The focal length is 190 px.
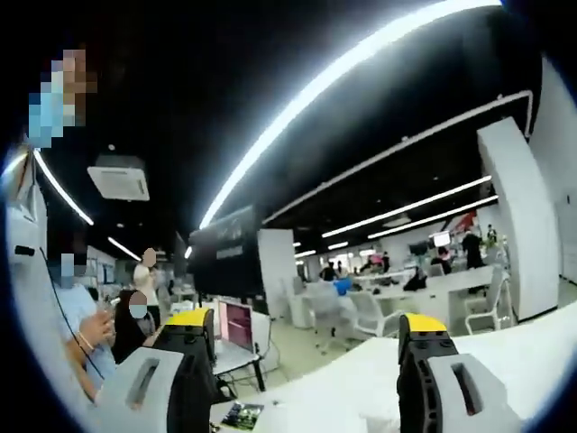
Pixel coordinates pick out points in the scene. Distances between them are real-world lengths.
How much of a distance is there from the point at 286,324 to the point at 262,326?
7.526ft

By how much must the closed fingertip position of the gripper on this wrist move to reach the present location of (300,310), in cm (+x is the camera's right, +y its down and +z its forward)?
(-1.2, 159.8, 335.4)

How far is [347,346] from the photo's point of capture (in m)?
2.240

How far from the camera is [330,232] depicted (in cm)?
550.6

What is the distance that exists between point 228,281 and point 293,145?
211.0 cm

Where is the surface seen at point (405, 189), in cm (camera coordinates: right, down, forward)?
(230.1, -80.3, 370.2)

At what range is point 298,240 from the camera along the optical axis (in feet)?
18.400

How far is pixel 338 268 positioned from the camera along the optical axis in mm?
5125

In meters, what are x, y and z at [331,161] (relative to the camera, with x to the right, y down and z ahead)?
(0.465, -0.980, 2.762)

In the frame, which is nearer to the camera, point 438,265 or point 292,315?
point 438,265

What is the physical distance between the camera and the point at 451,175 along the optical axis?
119.92 inches

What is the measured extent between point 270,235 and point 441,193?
4.515 metres

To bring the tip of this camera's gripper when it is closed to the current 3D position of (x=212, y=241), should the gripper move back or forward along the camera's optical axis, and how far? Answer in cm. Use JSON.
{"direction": "forward", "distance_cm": 72.6}

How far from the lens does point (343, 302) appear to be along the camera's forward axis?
2.647 meters

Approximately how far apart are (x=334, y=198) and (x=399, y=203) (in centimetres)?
178.0

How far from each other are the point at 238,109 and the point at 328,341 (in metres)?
3.300

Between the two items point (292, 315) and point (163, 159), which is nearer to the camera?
point (163, 159)

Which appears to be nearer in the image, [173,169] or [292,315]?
[173,169]

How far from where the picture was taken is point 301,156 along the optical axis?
103.05 inches

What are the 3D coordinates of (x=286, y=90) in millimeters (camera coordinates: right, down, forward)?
(-145, -1352, 1545)

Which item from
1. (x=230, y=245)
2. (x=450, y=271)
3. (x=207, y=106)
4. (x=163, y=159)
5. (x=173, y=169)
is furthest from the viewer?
(x=450, y=271)

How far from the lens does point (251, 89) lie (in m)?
1.479

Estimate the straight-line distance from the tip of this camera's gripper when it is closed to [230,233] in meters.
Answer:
0.709

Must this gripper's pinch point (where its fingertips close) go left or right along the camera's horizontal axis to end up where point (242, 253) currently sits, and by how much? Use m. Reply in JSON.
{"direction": "left", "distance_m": 0.239}

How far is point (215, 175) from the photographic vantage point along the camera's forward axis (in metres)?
2.683

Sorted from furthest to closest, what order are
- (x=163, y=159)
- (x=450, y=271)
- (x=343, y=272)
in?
(x=343, y=272), (x=450, y=271), (x=163, y=159)

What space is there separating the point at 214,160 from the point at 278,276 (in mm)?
3288
